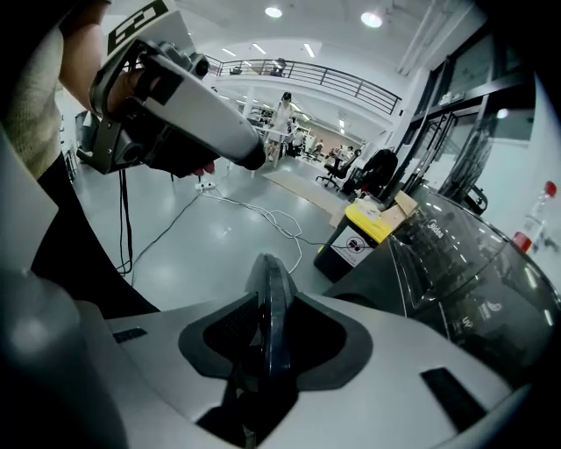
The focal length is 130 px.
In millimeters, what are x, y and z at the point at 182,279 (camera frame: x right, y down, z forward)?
(-551, 301, 649)

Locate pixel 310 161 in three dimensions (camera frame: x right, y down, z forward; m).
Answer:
(1.288, -2.523, 4.636)

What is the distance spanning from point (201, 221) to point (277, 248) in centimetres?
68.1

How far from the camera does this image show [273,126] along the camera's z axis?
212.0 cm

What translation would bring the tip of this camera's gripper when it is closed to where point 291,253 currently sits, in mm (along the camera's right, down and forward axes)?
(127, 162, 970)

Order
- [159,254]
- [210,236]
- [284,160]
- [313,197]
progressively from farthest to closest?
[284,160] > [313,197] > [210,236] > [159,254]

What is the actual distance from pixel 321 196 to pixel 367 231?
177.2 centimetres

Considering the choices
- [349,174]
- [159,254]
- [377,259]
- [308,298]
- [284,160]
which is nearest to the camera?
[308,298]

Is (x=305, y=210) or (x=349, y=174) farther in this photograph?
(x=349, y=174)

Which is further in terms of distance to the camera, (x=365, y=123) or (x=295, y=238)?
(x=365, y=123)

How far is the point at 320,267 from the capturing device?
1024mm

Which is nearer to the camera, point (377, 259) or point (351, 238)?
point (377, 259)

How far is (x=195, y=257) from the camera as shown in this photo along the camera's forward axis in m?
0.781

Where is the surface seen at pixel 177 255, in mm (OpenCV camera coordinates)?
(-653, 182, 739)

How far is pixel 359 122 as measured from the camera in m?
3.466

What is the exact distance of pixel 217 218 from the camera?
1.111m

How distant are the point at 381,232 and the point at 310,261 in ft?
1.935

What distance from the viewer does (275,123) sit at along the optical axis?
2.097 metres

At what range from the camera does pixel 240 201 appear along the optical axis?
1422 mm

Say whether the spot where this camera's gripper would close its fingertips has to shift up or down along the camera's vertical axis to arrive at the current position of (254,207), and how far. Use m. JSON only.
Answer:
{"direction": "up", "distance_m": 0.277}

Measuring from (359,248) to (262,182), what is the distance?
165.7 centimetres

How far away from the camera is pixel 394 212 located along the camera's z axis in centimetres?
108.8

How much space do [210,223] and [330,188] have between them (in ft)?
9.193

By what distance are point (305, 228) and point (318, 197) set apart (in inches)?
42.48

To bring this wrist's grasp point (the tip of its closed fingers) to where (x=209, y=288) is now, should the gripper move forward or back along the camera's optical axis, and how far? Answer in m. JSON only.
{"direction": "forward", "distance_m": 0.564}

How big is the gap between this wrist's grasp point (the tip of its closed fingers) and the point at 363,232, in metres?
0.799

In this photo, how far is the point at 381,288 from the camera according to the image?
0.174m
